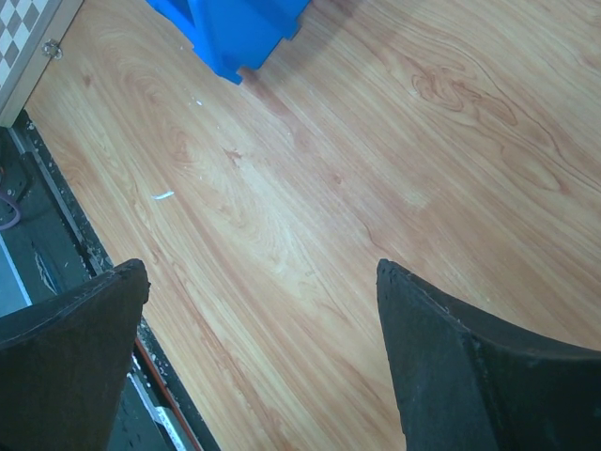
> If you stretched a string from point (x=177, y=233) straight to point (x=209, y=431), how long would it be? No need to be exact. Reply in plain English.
About 8 inches, straight-line.
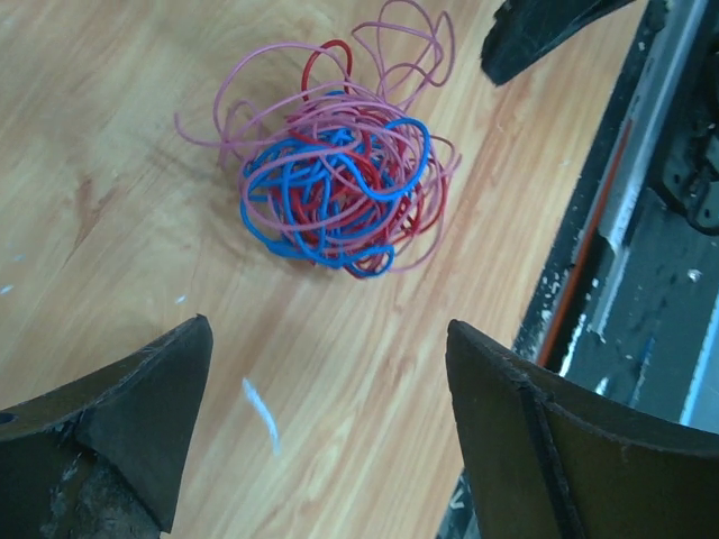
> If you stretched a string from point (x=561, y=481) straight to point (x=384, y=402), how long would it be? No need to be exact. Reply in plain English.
About 6 inches, straight-line.
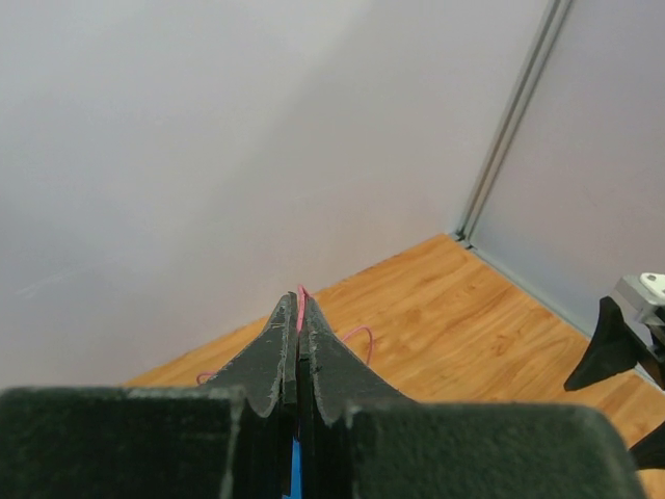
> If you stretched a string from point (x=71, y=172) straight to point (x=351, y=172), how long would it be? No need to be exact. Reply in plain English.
About 16 inches, straight-line.
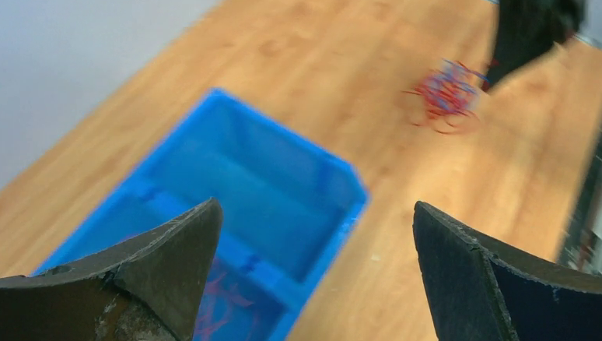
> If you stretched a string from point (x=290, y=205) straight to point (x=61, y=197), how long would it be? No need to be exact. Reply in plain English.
About 13 inches, straight-line.
